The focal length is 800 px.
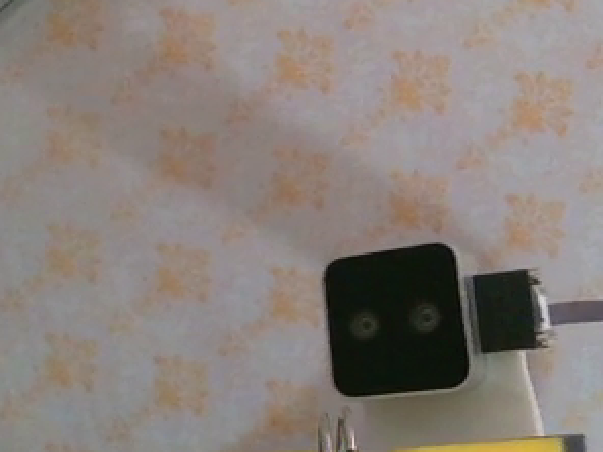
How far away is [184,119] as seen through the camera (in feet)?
2.115

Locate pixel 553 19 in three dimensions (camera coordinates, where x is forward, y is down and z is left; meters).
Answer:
(0.601, -0.158, -0.192)

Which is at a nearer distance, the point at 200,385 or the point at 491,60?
the point at 491,60

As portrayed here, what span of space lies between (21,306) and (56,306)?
0.030m

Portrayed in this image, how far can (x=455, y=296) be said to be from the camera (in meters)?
0.219

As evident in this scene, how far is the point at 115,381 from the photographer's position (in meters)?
0.675

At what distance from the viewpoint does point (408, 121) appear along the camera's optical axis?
624 millimetres

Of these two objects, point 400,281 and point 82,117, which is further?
point 82,117

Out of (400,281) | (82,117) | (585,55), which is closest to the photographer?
(400,281)

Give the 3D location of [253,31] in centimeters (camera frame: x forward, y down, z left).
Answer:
(63.0, -15.3, 3.7)

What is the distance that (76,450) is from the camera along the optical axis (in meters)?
0.686

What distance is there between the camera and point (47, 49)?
0.650 metres

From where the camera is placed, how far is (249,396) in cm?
66.3

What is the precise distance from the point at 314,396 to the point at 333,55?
0.274m

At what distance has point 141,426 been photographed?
2.220 feet

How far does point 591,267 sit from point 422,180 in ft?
0.487

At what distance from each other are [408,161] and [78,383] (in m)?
0.331

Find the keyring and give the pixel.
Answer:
(337, 444)
